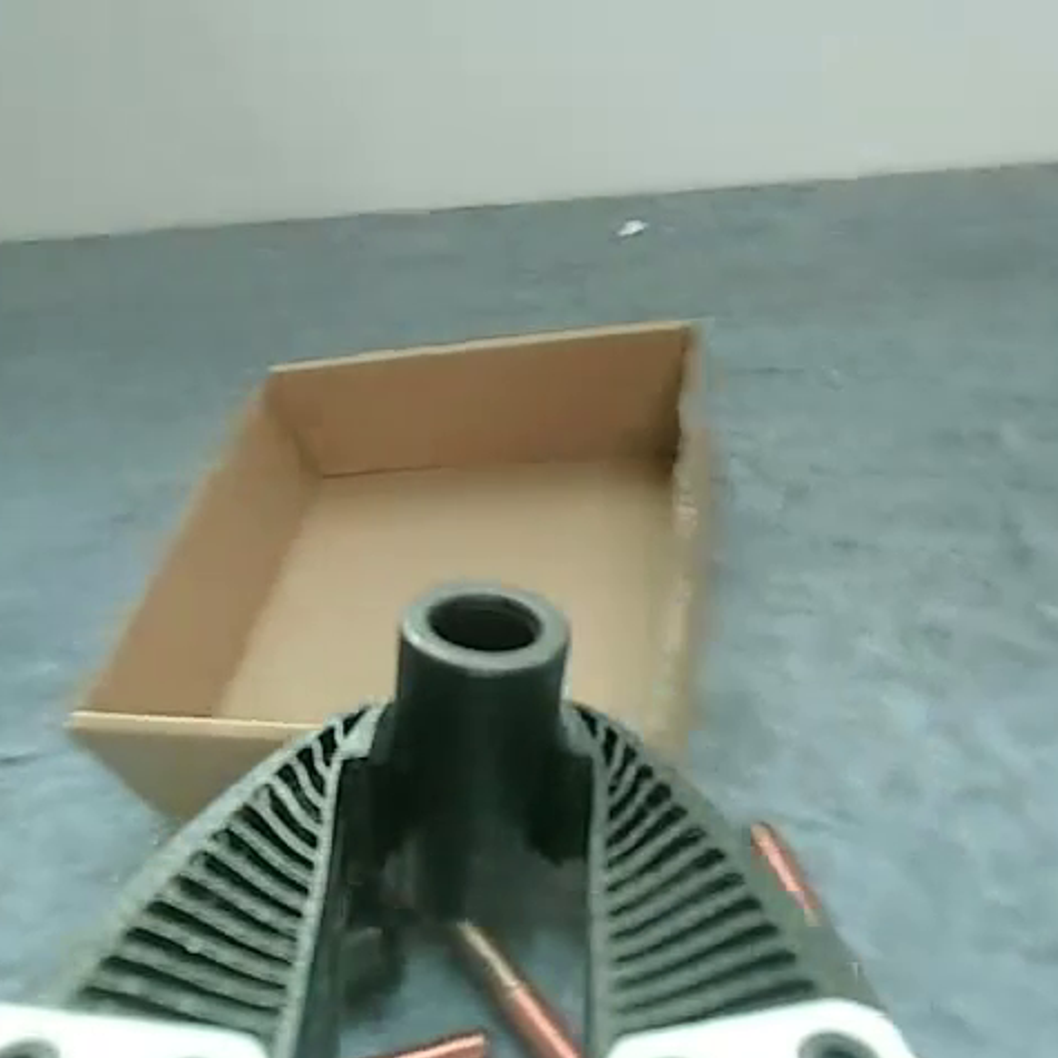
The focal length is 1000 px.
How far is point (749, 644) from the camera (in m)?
0.284
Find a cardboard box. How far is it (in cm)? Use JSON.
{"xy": [524, 462], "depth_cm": 36.0}
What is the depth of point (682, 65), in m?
0.422
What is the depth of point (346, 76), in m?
0.474
